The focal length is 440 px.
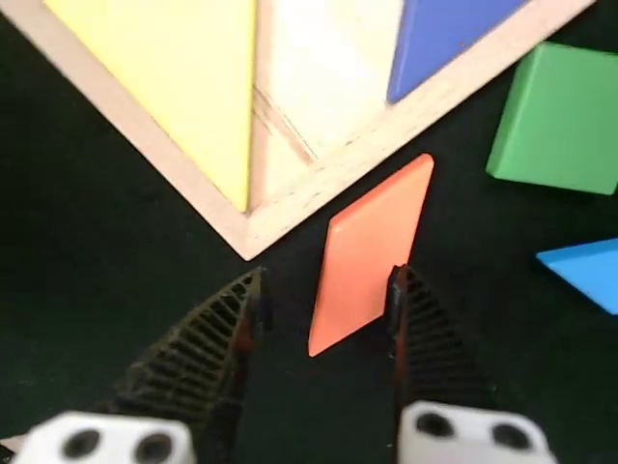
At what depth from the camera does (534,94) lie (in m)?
0.114

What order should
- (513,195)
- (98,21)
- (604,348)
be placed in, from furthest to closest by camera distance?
(604,348) → (513,195) → (98,21)

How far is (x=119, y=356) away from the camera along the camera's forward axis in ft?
0.505

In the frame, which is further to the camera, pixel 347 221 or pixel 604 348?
pixel 604 348

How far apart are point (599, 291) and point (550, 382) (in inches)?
1.75

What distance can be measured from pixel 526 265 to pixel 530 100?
0.184 feet

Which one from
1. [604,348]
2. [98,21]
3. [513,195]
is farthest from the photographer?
[604,348]

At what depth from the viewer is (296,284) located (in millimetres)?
145

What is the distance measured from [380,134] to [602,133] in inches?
2.33

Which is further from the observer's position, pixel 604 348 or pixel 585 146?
pixel 604 348

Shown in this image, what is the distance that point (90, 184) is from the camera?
0.427 feet

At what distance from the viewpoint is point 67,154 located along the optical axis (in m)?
0.127

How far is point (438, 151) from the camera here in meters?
0.129

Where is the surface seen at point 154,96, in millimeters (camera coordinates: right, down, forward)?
(-40, -35, 118)

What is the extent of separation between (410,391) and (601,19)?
10.9 centimetres

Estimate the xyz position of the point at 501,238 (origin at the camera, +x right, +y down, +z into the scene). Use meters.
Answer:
(0.063, 0.004, 0.140)

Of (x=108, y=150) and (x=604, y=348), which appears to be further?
(x=604, y=348)

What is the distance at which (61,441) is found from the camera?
7.0 centimetres

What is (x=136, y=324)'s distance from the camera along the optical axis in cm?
14.9

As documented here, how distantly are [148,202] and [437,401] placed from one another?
3.81 inches

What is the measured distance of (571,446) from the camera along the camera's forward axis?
176 mm

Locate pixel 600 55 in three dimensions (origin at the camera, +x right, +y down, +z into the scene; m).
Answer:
(0.075, -0.043, 0.111)

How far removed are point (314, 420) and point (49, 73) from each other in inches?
5.66
